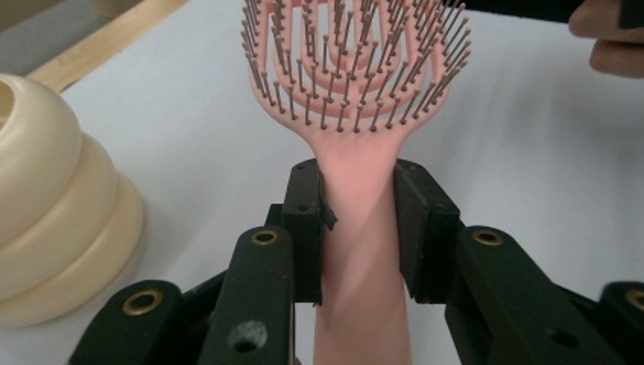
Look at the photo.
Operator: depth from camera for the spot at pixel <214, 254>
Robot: 8.0 inches
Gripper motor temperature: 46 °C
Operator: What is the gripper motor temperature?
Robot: The gripper motor temperature is 46 °C.
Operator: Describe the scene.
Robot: A black gripper holds a pink hairbrush by its handle above a pale surface. A cream, rounded, tiered object stands on the left, and part of a hand is visible at the top right.
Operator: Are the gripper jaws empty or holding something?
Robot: The gripper jaws are closed around a handle.
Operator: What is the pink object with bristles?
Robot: A hairbrush.
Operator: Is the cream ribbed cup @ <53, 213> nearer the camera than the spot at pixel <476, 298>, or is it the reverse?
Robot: The spot at pixel <476, 298>
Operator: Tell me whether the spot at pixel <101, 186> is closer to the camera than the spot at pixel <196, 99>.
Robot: Yep
